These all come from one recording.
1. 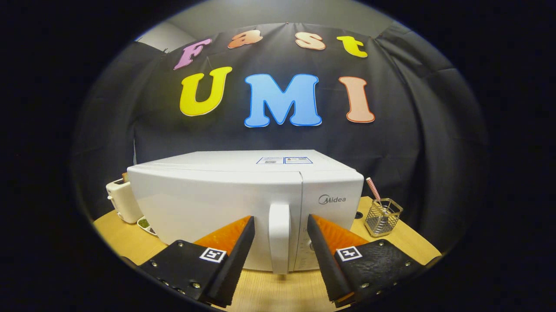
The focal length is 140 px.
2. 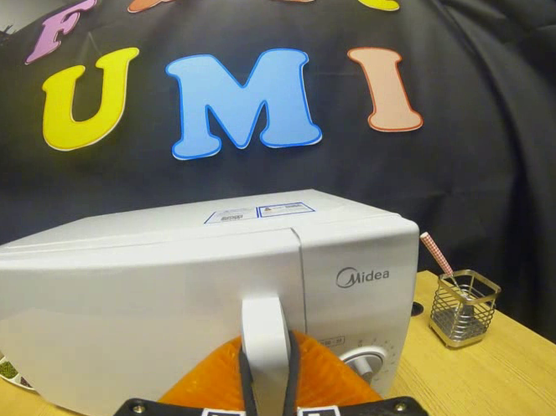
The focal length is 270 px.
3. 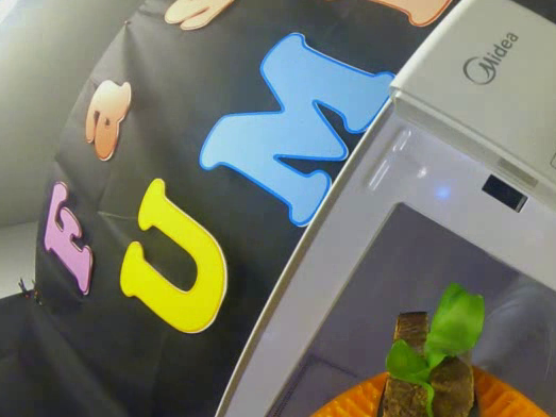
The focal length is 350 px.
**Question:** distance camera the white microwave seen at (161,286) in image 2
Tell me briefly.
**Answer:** The white microwave seen at (161,286) in image 2 sits about 0.128 m away.

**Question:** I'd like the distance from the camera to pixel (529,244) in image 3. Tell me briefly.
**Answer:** That's 0.134 m.

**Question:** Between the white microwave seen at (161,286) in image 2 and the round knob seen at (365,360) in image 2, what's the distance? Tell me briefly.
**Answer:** The distance is about 0.137 m.

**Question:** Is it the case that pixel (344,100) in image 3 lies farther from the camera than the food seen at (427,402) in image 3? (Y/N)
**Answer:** Y.

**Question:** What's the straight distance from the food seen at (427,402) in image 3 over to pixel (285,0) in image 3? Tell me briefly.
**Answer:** It's about 0.851 m.

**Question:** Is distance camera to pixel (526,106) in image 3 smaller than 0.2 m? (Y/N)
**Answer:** Y.

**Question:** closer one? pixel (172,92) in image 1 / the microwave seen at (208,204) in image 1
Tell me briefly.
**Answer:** That would be the microwave seen at (208,204) in image 1.

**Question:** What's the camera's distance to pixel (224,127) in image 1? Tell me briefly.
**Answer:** 0.589 m from the camera.

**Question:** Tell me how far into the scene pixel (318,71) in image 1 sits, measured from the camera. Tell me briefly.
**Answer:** 0.541 m.

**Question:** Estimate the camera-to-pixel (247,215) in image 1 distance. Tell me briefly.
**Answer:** 0.150 m.

